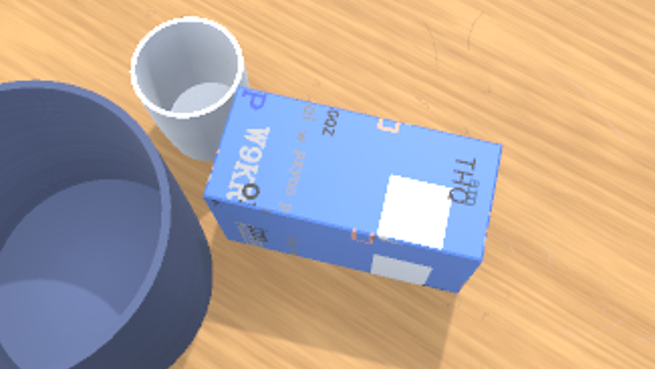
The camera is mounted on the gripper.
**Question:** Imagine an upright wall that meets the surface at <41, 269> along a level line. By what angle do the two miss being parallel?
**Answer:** 90 degrees.

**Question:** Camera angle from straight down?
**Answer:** 17 degrees.

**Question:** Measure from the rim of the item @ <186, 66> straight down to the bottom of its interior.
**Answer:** 2.0 inches.

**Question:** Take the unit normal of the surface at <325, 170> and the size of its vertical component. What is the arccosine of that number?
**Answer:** 0 degrees.

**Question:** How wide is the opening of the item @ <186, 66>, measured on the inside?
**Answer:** 1.5 inches.

